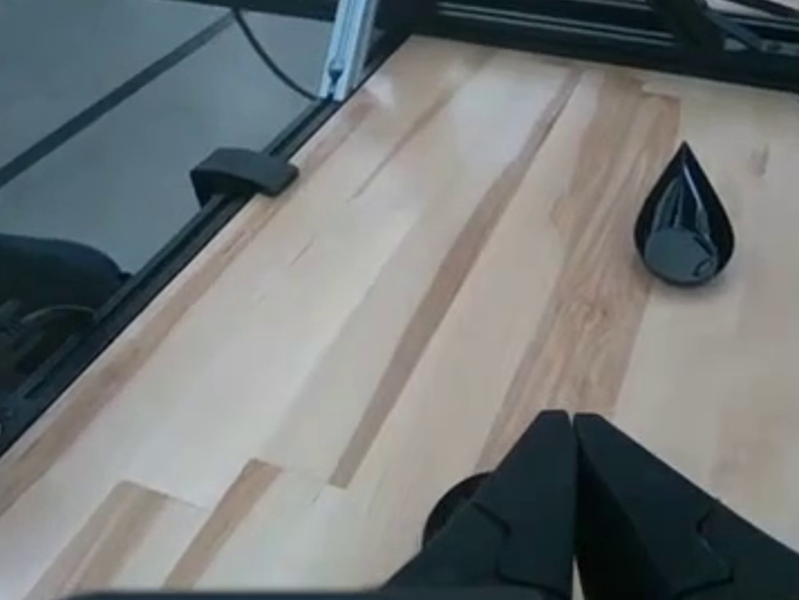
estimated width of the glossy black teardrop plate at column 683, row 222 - 5.2 centimeters
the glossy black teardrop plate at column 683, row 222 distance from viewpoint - 38.0 centimeters
